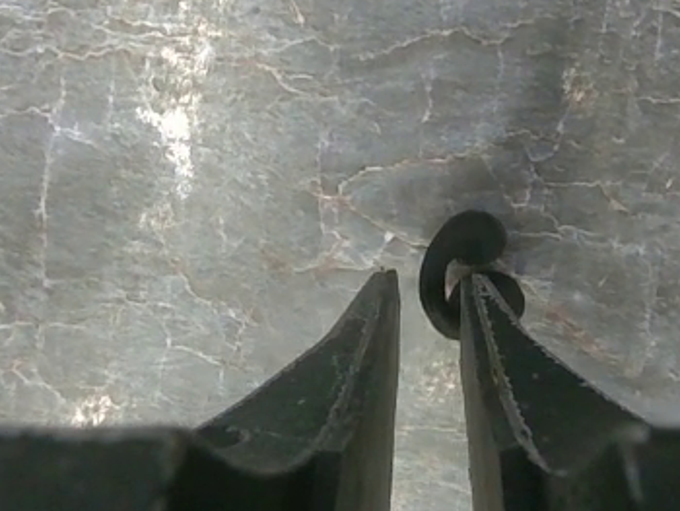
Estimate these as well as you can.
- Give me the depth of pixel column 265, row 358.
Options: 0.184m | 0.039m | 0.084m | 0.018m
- 0.184m
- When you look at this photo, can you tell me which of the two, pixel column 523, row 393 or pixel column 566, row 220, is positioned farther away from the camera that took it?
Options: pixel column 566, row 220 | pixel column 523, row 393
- pixel column 566, row 220
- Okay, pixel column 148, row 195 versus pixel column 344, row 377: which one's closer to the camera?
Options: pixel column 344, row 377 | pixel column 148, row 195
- pixel column 344, row 377
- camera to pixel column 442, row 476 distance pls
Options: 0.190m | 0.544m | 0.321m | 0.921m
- 0.190m
